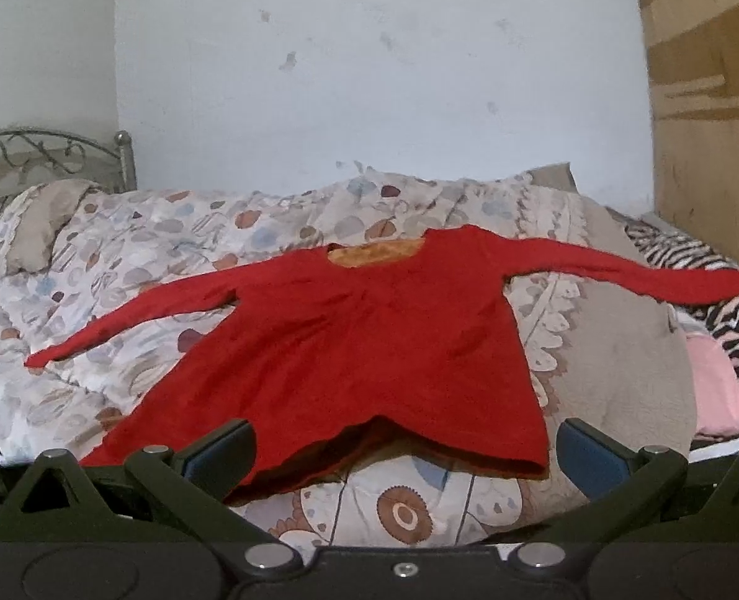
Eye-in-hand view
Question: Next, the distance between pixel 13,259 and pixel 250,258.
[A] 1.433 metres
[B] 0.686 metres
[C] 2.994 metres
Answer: B

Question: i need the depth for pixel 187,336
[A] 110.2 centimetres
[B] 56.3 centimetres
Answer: B

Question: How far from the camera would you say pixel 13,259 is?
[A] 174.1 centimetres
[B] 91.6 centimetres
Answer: B

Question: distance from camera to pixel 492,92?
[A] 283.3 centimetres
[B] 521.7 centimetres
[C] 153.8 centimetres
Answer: C

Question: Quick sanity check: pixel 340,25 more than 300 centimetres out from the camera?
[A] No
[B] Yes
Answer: A

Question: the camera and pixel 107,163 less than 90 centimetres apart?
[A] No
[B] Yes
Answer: A

